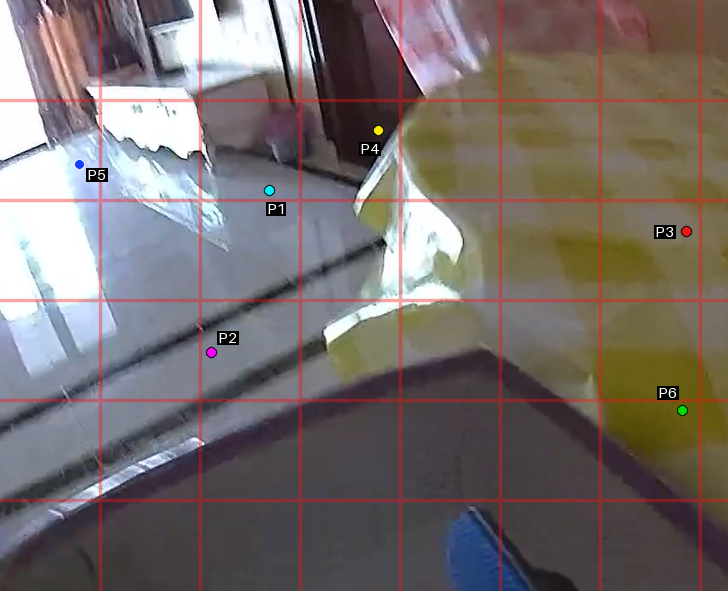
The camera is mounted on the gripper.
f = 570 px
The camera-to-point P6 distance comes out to 0.20 m.
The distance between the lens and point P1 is 2.70 m.
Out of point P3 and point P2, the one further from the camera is point P2.
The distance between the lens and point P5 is 3.68 m.
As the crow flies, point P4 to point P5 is 2.28 m.
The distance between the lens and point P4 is 2.80 m.
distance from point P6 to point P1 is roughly 2.62 m
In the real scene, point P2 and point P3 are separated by 1.47 m, point to point.
